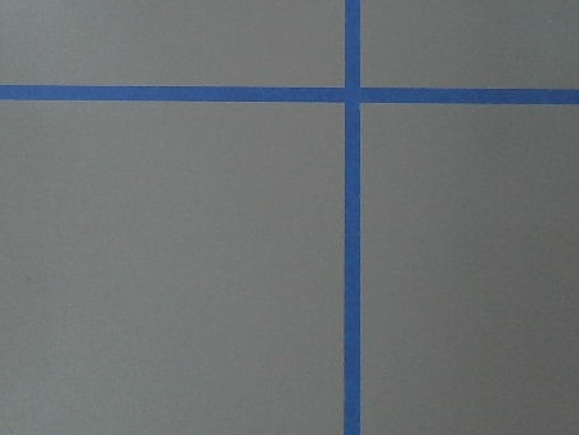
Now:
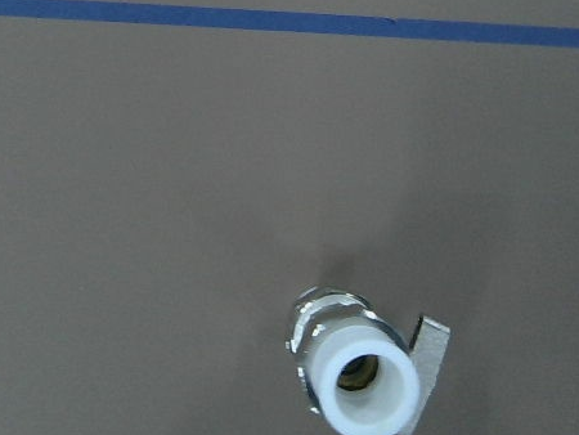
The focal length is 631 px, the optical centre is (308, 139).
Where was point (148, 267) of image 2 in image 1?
[577, 287]
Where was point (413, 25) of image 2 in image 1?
out of view
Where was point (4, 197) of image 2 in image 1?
[467, 236]
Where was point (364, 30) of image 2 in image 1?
out of view
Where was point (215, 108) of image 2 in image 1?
out of view
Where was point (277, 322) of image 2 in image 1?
out of view
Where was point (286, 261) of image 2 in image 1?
out of view
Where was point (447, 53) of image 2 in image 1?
out of view
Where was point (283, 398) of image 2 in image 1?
out of view
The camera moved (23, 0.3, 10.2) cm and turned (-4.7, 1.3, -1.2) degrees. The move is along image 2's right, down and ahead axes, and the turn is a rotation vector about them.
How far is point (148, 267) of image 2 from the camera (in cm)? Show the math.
Match in image 1: (577, 287)
Lens distortion: small
Without the rotation = (577, 287) rotated by (4.7, -1.3, 1.2) degrees = (554, 237)
Disparity in x = 554 - 148 = 406 px
Pixels from centre = 554 - 308 = 246 px
Depth = (focal length × move right - pixels from centre × move ahead) / disparity = (631 × 23 - 246 × 10.2) / 406 = (14513 - 2509.2) / 406 = 12003.8 / 406 = 29.6 cm
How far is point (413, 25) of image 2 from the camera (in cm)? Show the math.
Match in image 1: out of view, so can't triangulate
Estimated depth ≈ 30.5 cm
